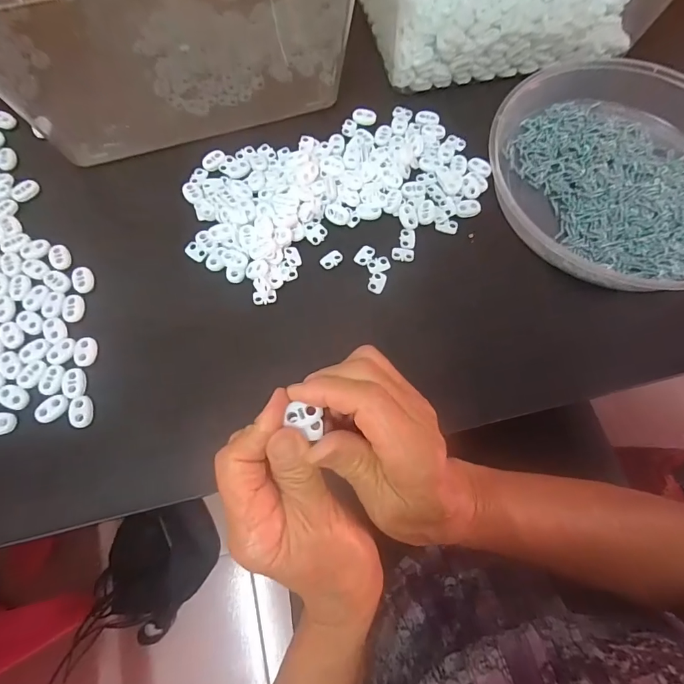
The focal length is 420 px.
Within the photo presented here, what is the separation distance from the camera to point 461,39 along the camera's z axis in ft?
1.207

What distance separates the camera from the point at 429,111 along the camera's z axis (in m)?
0.402

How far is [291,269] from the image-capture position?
34.1 cm

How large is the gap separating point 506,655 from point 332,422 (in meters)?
0.177

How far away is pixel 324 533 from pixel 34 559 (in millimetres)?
1025

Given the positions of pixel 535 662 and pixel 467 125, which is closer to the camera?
pixel 535 662

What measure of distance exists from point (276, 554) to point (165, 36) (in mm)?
454

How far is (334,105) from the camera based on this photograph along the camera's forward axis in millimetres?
406

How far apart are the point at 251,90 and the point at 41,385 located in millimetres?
316

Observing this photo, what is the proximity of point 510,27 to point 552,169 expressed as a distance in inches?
5.21

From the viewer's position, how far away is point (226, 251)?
338mm

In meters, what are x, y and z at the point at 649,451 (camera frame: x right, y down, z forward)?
(0.460, 0.164, 0.621)

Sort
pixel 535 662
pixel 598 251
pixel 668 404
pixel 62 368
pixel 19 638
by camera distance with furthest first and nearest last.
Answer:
1. pixel 668 404
2. pixel 19 638
3. pixel 598 251
4. pixel 62 368
5. pixel 535 662

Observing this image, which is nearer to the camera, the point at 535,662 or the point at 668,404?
the point at 535,662

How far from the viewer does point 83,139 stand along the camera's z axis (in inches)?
15.08

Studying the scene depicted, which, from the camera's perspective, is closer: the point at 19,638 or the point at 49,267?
the point at 49,267

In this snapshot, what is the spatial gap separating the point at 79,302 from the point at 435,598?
0.364 m

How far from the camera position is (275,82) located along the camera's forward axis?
15.69 inches

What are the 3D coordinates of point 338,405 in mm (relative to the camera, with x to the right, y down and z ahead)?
(-2, 32, 208)

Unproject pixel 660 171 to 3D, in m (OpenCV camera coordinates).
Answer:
(0.286, -0.153, 0.373)

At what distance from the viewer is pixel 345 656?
22.5 cm

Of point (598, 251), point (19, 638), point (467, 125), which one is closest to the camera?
point (598, 251)

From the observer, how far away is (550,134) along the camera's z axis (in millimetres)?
391
